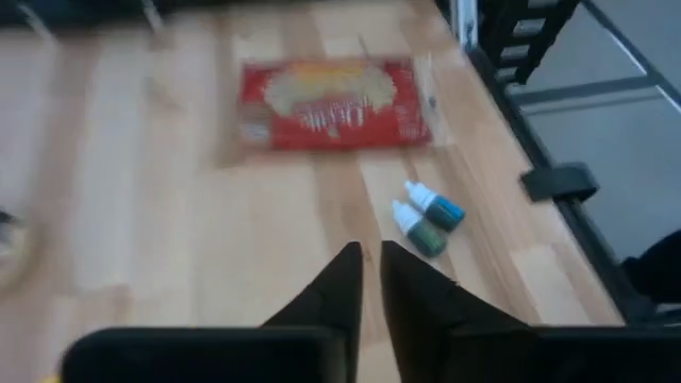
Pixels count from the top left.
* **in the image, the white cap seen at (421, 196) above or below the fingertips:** above
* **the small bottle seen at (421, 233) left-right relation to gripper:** right
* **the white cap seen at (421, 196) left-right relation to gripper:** right
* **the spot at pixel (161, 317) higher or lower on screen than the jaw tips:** lower
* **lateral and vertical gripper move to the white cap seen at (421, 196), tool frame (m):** right: 0.049 and down: 0.035
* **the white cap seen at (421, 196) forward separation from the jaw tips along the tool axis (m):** 0.150
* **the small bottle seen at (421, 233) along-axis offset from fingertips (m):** 0.124
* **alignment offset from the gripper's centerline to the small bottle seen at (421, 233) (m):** right: 0.045 and down: 0.054
